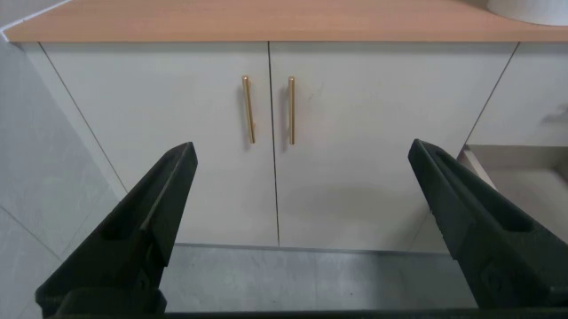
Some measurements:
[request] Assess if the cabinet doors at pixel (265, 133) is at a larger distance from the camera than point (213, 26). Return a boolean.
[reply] true
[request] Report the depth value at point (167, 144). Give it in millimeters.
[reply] 628
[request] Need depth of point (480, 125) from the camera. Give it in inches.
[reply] 22.1
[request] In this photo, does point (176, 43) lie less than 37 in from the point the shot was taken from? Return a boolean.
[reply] true
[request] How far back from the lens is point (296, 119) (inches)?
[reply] 22.3
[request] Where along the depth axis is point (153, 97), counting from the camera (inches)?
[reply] 21.5
